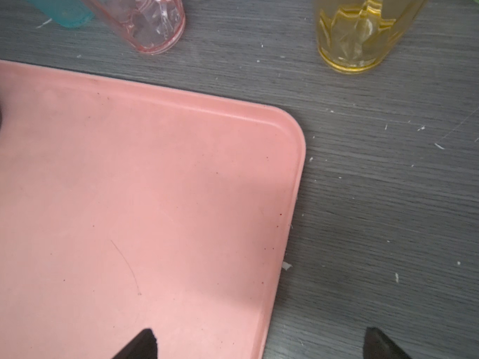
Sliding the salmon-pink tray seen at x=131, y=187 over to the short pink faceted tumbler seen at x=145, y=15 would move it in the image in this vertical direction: up.
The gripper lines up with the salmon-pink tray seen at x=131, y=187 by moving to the left.
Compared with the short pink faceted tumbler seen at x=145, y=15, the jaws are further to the right in the image.
